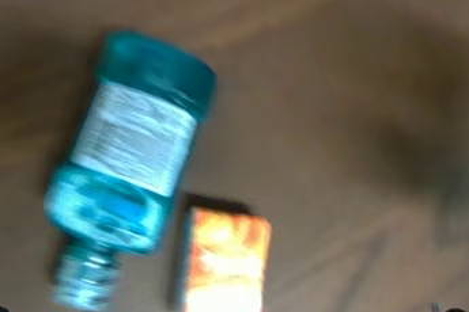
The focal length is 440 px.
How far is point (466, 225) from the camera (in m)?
0.348
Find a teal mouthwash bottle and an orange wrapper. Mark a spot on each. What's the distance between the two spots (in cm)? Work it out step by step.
Teal mouthwash bottle: pixel (110, 196), depth ≈ 25.4 cm
Orange wrapper: pixel (227, 236), depth ≈ 27.7 cm
Difference across the image ≈ 7.3 cm
Depth difference = 27.7 - 25.4 = 2.3 cm
Distance = √(difference across the image² + depth difference²) = √(7.3² + 2.3²) = 7.7 cm
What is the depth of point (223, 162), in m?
0.309
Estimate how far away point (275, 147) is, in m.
0.320
